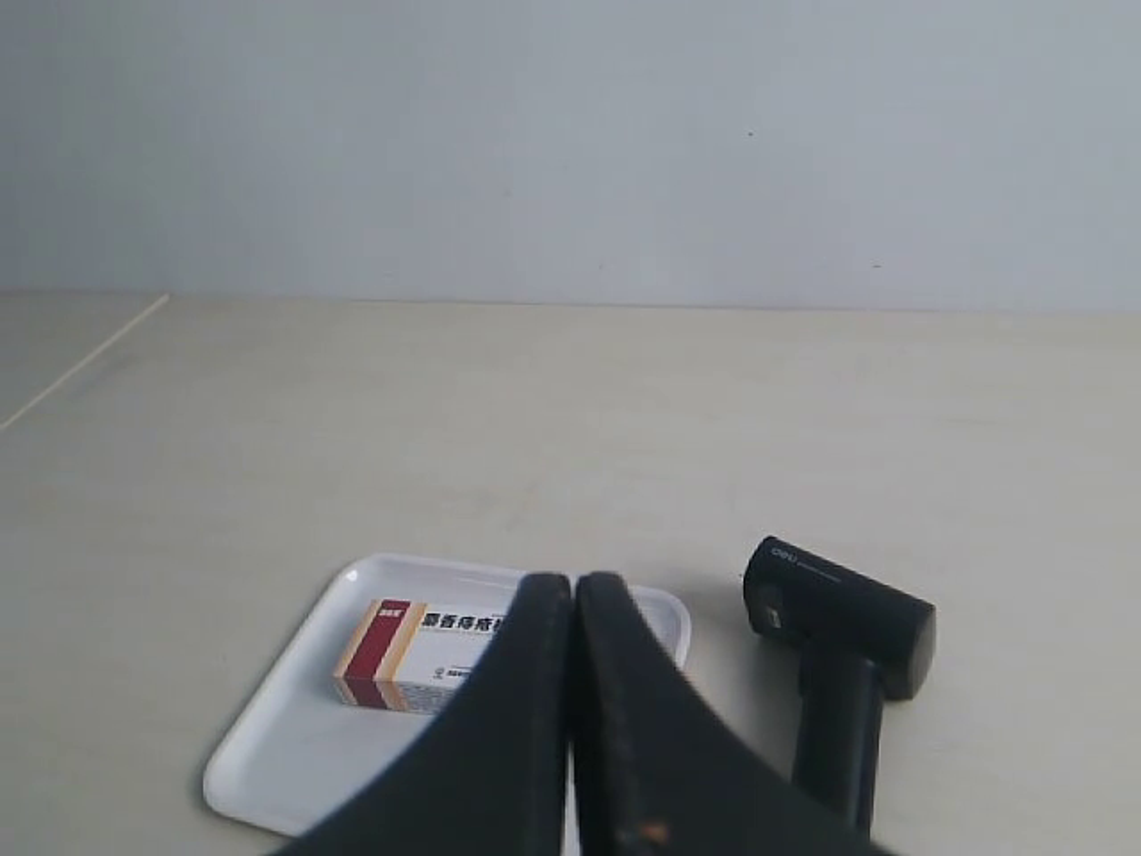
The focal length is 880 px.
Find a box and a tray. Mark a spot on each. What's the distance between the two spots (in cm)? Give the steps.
Box: pixel (410, 655), depth ≈ 52.0 cm
Tray: pixel (298, 749), depth ≈ 52.7 cm
Offset across the image ≈ 8.8 cm
Depth offset = 52.7 - 52.0 = 0.7 cm
Straight-line distance = √(offset across the image² + depth offset²) = √(8.8² + 0.7²) = 8.8 cm
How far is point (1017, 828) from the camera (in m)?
0.41
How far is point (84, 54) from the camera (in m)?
0.88
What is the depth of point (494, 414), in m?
0.76
